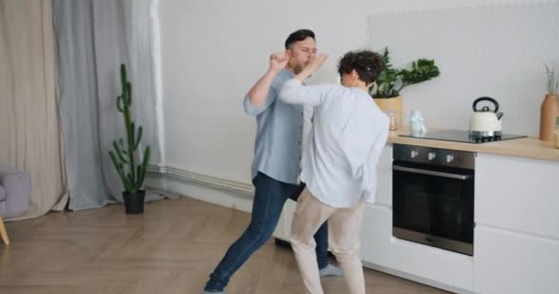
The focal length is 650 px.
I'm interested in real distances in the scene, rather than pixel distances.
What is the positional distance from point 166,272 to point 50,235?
1.33 metres

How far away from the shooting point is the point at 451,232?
3253 millimetres

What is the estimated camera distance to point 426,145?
129 inches

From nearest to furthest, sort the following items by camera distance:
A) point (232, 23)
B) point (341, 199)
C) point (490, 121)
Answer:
point (341, 199), point (490, 121), point (232, 23)

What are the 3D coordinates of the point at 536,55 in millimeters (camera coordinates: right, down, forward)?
(1339, -474, 3378)

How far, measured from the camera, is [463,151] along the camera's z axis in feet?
10.3

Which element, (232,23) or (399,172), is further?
(232,23)

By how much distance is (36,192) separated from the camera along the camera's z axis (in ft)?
17.4

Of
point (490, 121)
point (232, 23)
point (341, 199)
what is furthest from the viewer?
point (232, 23)

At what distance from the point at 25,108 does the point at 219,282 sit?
9.43 ft

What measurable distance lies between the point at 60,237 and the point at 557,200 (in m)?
3.29

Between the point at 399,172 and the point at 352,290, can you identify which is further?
the point at 399,172

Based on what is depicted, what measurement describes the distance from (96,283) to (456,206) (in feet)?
6.49

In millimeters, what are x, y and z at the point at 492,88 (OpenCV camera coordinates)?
(1174, -323, 3573)

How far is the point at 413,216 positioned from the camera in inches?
135

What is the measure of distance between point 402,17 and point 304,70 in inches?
55.6

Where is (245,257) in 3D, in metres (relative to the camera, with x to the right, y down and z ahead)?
(-0.16, 0.51, 3.03)

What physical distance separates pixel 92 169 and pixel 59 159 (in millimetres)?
275

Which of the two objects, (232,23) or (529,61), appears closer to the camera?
(529,61)

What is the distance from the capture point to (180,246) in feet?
14.1

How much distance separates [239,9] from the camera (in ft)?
16.7

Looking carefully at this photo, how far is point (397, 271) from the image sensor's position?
3.54 metres

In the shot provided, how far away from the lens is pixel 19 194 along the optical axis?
4.31m
